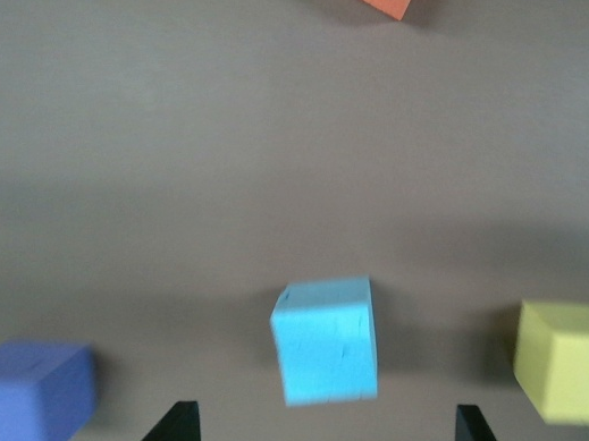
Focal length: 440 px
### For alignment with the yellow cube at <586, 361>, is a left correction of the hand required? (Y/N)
N

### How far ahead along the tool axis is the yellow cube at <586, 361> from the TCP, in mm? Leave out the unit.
100

